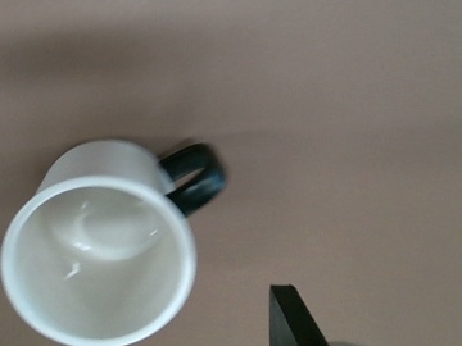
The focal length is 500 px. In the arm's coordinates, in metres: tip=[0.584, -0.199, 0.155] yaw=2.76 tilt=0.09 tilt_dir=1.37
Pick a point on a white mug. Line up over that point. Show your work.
White mug: pixel (98, 254)
Spot straight below the gripper: (133, 156)
Error right in the image ≈ -0.025 m
Error up in the image ≈ -0.068 m
Image right, in the arm's axes = (cos(yaw), sin(yaw)) = (cos(2.76), sin(2.76)) = (-0.928, 0.372)
Image up, in the arm's axes = (-sin(yaw), cos(yaw)) = (-0.372, -0.928)
Move = error right × image right + error up × image up = -0.025 × (-0.928, 0.372) + (-0.068) × (-0.372, -0.928) = (0.048, 0.054) m
Goal = tip + move = (0.584, -0.199) + (0.048, 0.054) = (0.632, -0.145) m
Distance to move = √(0.048² + 0.054²) = 0.072 m
Lined up to begin with (within 0.02 m)? 0.072 ≥ 0.02, so no
